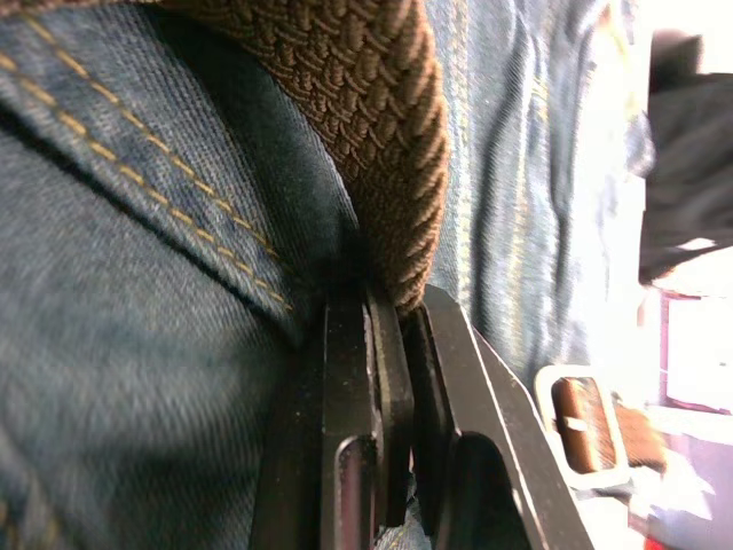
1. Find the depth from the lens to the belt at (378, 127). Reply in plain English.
Depth: 0.067 m.
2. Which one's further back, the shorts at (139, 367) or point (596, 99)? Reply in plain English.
Point (596, 99) is deeper.
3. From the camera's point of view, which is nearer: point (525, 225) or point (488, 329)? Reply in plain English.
Point (488, 329) is the nearer one.
